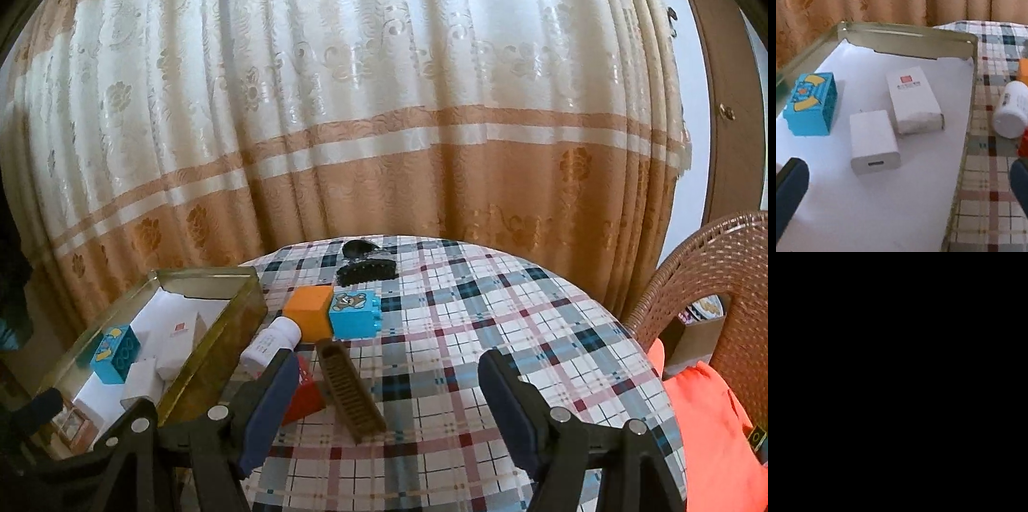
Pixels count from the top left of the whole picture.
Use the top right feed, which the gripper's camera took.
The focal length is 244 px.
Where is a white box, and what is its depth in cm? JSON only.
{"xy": [914, 100], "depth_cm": 22.2}
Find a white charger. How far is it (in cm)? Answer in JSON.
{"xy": [874, 141], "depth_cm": 18.7}
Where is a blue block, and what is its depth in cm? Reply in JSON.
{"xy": [812, 103], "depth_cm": 20.9}
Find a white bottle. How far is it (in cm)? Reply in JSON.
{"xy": [1011, 113], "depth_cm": 19.8}
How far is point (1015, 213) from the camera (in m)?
0.156
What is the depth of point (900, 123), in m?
0.203
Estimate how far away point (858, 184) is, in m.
0.179
